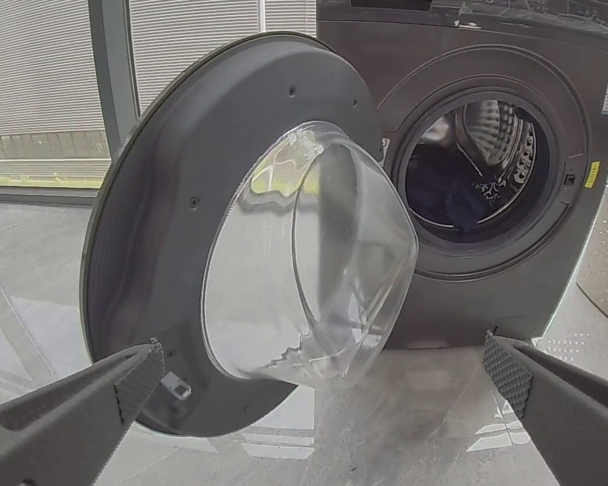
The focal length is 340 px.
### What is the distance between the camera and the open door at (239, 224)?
265 millimeters

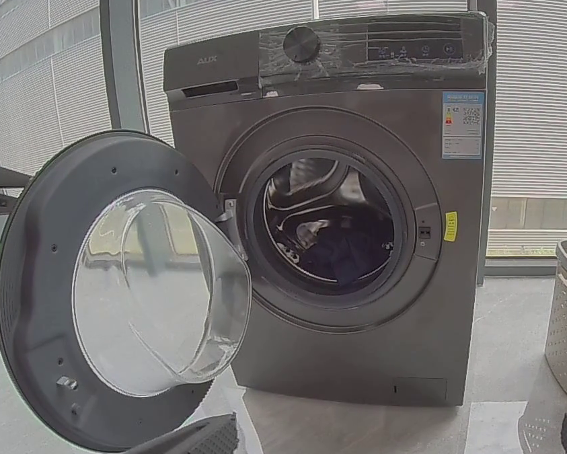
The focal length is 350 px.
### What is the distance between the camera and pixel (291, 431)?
758 millimeters

